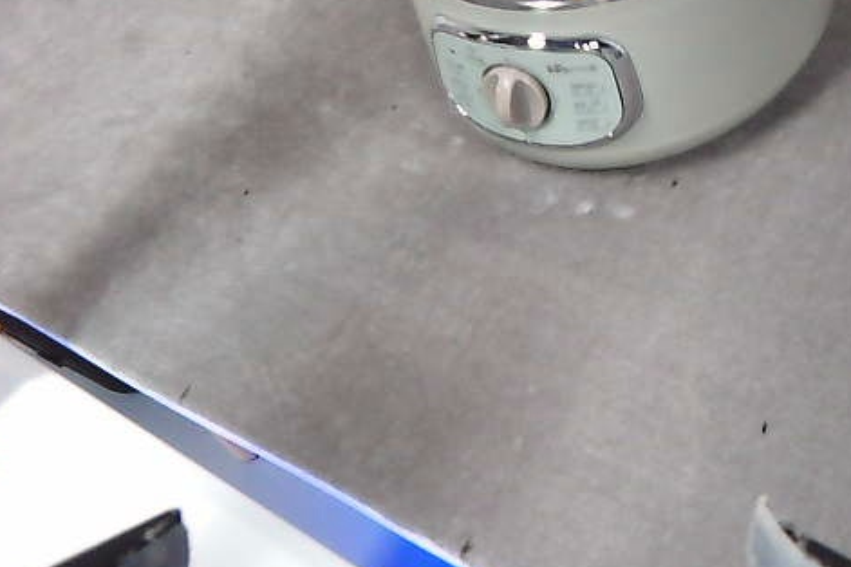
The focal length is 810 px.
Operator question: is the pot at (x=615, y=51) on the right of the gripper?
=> Yes
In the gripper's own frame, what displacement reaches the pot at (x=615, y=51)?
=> Right: 6.3 centimeters, then up: 7.5 centimeters, then forward: 31.2 centimeters
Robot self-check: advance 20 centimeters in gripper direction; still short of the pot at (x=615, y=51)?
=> Yes
